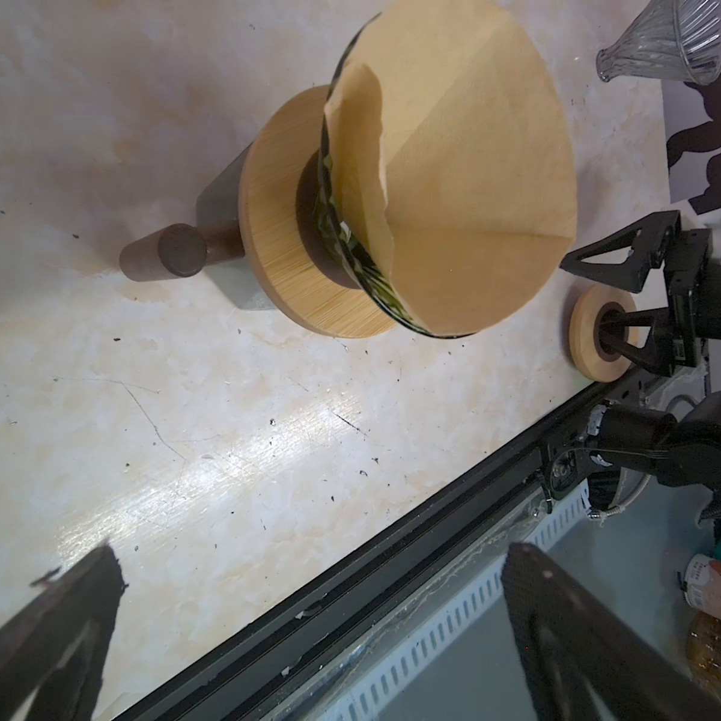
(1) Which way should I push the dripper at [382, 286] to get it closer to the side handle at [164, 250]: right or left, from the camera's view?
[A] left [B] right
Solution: A
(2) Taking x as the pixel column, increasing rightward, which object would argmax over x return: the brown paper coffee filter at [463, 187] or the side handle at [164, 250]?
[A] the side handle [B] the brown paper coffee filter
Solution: B
